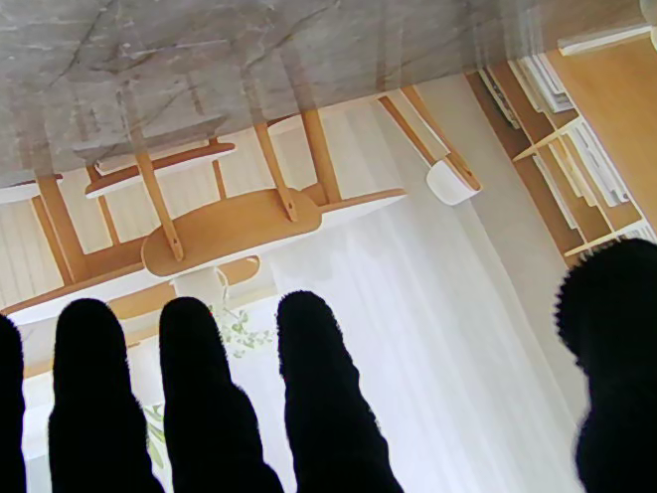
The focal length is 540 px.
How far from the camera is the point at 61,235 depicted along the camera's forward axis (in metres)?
0.485

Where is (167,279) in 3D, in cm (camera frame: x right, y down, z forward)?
(-15.1, 3.1, 49.4)

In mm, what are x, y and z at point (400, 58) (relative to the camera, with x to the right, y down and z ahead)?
(60, -164, 475)

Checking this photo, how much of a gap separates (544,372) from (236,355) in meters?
0.290

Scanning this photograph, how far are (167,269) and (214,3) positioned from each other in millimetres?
298

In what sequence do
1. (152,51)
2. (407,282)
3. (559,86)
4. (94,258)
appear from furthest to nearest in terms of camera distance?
(559,86), (407,282), (94,258), (152,51)

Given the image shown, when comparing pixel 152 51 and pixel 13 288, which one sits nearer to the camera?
pixel 152 51

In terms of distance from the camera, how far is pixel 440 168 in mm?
585

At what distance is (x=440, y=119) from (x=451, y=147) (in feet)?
0.112

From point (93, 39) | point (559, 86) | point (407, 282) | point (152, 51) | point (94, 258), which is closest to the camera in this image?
point (93, 39)

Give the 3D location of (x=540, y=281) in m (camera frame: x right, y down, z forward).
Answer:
(0.206, 0.034, 0.572)

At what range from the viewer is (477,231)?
573 millimetres

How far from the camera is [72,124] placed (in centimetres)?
35.7

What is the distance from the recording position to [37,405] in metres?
0.448

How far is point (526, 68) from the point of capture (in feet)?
2.127

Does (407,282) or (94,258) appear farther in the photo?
(407,282)

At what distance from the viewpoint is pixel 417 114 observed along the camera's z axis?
0.599 m

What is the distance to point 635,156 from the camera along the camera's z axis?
64.2 cm

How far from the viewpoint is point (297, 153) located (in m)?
0.557

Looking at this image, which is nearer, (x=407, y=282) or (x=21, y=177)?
(x=21, y=177)

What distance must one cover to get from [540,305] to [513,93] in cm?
24.0

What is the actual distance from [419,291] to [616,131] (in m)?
0.308

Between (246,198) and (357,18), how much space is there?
0.772 feet
